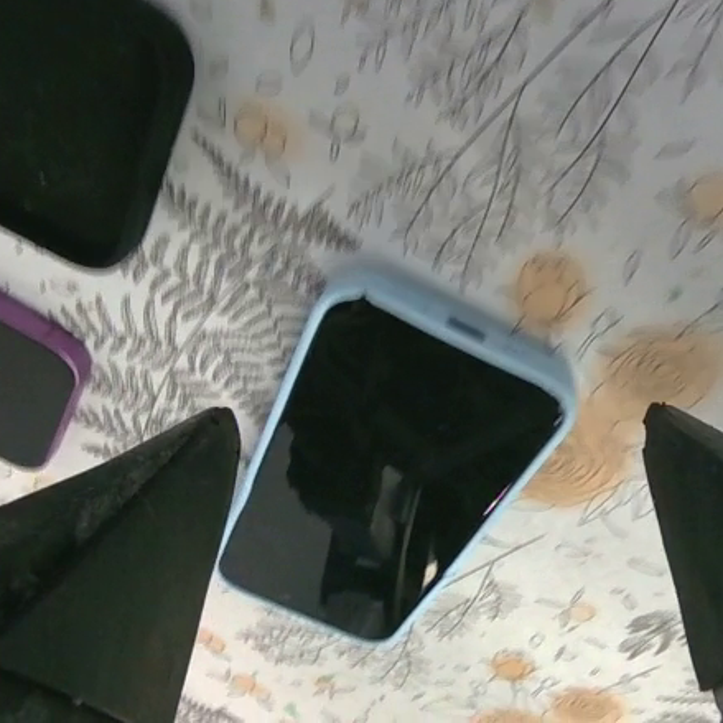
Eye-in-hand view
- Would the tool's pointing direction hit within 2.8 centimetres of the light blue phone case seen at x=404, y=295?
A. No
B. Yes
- B
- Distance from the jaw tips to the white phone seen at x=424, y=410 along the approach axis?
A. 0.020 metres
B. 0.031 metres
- B
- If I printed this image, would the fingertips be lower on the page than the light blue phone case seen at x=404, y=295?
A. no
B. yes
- B
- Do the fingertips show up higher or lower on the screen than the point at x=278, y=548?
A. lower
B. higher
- B
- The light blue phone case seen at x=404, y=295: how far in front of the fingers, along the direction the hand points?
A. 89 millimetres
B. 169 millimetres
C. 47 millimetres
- C
